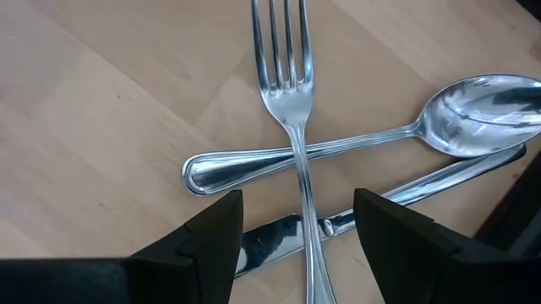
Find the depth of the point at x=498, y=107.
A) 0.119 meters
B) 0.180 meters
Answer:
A
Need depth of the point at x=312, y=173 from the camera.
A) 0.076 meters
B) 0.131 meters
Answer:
B
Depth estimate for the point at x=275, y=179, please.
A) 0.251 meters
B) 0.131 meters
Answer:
B
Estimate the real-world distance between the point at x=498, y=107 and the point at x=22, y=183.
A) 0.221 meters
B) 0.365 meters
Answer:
A
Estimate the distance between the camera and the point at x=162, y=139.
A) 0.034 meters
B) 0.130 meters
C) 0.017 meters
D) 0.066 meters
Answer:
B
